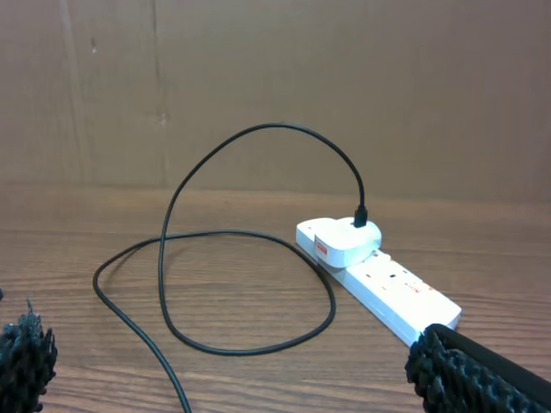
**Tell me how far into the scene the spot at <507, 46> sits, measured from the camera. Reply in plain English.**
Approximately 55.3cm.

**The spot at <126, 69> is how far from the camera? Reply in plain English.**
55.4cm or so.

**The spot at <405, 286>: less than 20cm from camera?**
nope

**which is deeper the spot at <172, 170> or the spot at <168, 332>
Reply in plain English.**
the spot at <172, 170>

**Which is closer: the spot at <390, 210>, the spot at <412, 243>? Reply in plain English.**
It's the spot at <412, 243>.

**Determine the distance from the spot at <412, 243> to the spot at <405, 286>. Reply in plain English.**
About 13.9cm apart.

